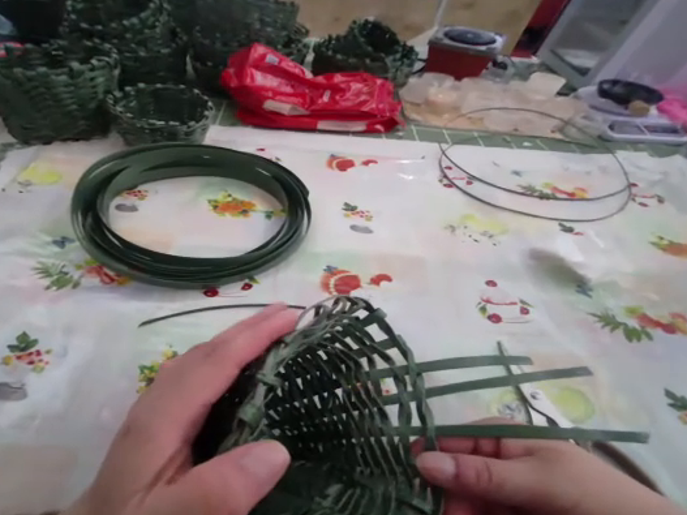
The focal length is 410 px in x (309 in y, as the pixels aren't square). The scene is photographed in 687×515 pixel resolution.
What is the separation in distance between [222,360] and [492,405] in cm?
24.1

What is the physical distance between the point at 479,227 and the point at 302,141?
0.916 feet

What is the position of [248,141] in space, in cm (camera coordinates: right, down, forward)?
(-13.2, -20.7, 54.9)

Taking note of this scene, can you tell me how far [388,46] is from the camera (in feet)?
2.257

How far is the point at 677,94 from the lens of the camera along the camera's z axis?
0.841 meters

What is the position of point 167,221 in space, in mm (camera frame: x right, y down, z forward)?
(-181, -49, 398)

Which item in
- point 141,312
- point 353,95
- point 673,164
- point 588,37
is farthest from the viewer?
point 588,37

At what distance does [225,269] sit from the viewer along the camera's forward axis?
1.173 feet

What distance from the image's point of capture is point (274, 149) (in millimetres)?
540

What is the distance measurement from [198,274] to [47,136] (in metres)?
0.328

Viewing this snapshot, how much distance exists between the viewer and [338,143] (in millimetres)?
584

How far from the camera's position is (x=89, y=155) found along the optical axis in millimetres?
458

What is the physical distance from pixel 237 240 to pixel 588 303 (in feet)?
1.126

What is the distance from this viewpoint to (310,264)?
389 mm

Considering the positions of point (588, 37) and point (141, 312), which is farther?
point (588, 37)

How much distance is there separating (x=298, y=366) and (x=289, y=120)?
475mm

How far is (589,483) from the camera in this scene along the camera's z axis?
191 millimetres

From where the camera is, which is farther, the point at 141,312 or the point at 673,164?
the point at 673,164

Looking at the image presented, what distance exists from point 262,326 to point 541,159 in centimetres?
60.7

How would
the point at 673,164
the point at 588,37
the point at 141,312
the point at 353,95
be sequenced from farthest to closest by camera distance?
the point at 588,37, the point at 673,164, the point at 353,95, the point at 141,312

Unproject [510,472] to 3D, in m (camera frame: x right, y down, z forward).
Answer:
(0.073, 0.129, 0.191)

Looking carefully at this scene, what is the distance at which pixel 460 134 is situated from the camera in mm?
673
